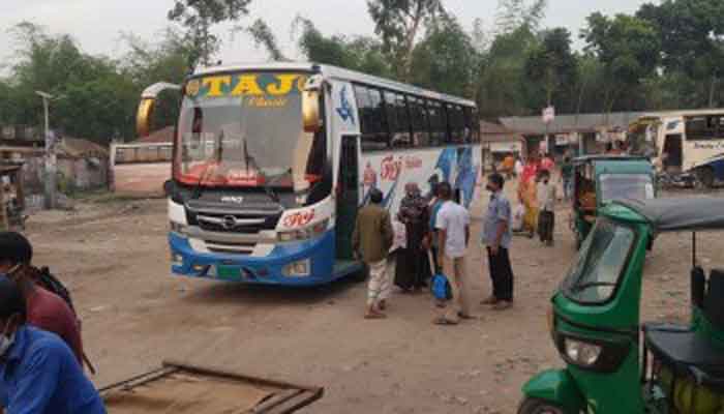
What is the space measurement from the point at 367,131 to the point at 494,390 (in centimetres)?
600

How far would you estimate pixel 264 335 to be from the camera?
8164 mm

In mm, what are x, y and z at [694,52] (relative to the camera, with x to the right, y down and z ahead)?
(21831, -10151, 46844)

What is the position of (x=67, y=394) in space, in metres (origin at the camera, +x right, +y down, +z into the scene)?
(-1.08, 0.69, 2.62)

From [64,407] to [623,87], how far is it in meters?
49.4

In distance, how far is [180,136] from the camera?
392 inches

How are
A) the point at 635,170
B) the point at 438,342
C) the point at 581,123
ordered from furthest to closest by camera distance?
the point at 581,123 > the point at 635,170 > the point at 438,342

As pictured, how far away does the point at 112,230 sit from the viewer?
66.2ft

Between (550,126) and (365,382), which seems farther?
(550,126)

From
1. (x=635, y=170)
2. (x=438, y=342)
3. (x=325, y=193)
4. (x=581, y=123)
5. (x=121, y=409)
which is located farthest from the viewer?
(x=581, y=123)

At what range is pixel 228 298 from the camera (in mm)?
10227

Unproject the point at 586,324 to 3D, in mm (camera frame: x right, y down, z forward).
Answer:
(1275, 665, 4043)

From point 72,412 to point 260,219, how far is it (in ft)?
22.0

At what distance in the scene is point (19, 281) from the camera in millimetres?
3328

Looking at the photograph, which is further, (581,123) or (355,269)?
(581,123)

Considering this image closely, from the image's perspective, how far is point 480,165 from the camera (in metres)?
20.7

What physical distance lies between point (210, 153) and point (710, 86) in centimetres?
4765

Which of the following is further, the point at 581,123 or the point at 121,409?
the point at 581,123

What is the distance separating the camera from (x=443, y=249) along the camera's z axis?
27.6ft

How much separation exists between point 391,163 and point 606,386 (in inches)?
337

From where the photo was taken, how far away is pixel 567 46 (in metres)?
41.5

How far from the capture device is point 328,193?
9641 mm

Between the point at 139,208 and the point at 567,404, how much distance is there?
25739 mm
